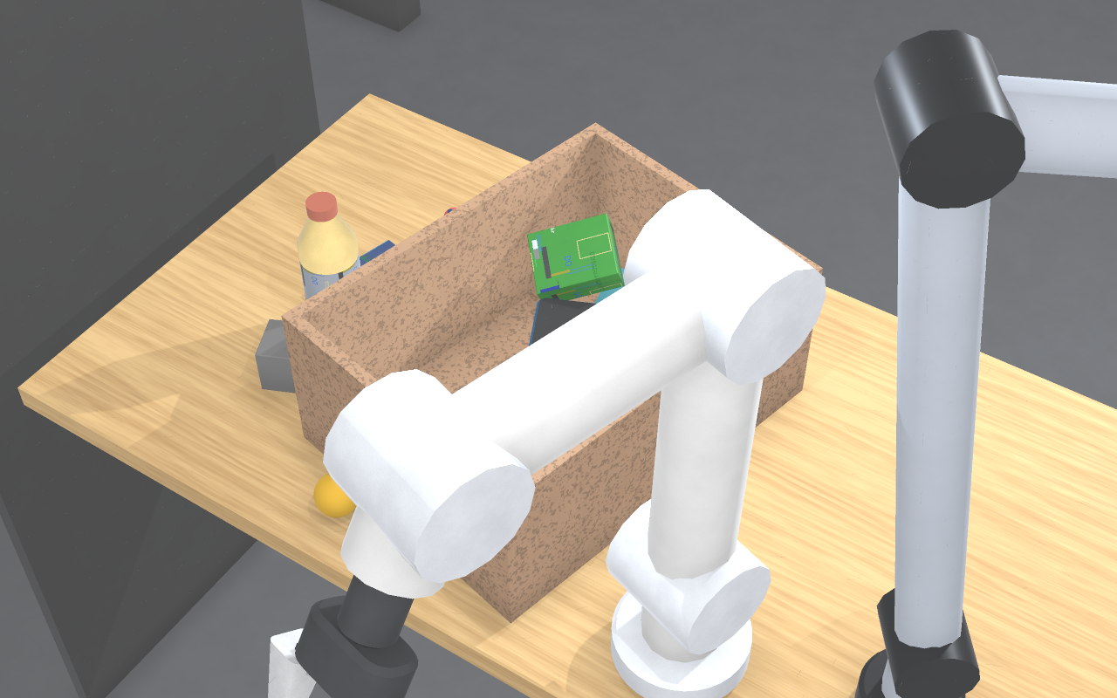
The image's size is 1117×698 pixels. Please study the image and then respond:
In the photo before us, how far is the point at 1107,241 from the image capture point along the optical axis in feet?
9.100

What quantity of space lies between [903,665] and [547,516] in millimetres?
316

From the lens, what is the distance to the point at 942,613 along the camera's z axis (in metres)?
1.166

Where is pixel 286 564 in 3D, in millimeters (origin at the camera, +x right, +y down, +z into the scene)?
(-401, 319, 2293)

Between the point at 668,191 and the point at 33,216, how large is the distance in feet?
2.204

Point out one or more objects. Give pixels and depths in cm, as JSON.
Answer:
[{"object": "ball", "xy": [332, 498], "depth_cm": 142.9}]

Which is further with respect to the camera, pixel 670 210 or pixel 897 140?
pixel 670 210

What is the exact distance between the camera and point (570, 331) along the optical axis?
3.259 feet

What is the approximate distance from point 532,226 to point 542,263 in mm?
73

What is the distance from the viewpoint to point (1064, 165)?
0.854 metres

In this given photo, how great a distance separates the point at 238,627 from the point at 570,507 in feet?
3.380

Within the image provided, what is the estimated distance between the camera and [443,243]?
149.9cm

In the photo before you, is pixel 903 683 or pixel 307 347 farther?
pixel 307 347

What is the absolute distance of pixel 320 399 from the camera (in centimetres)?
143.9

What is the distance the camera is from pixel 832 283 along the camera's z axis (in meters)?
2.701

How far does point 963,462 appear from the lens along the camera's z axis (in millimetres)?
1041

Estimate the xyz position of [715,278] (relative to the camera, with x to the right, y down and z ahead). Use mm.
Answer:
(100, -45, 995)
